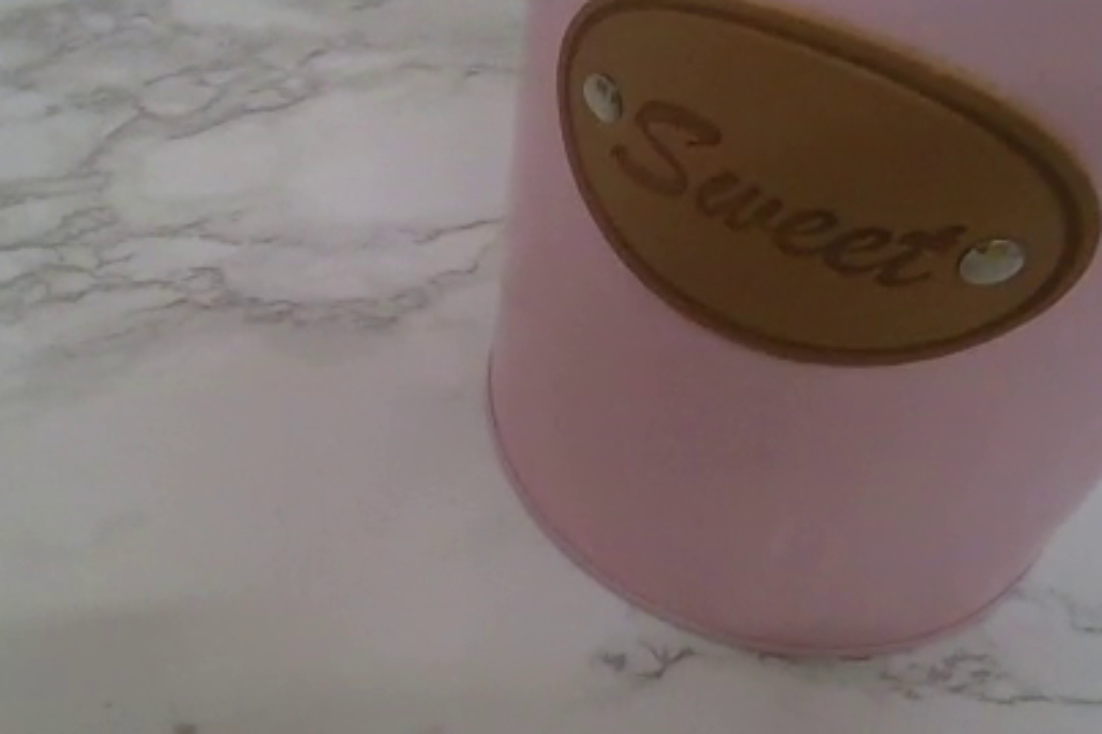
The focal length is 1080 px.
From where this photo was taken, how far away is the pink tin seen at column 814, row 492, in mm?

138 mm

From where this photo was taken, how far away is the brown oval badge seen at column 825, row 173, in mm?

104 mm

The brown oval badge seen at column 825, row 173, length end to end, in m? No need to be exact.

0.06 m

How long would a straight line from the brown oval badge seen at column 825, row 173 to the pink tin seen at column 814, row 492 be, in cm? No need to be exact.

5 cm

